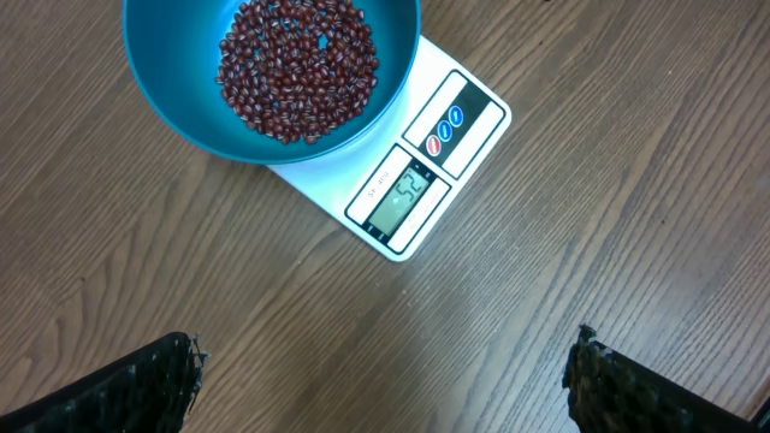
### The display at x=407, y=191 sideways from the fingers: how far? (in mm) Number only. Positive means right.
16

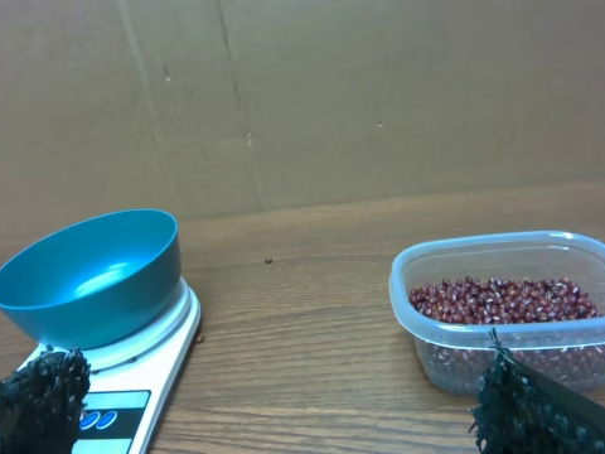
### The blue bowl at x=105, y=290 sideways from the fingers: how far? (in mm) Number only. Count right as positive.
-140

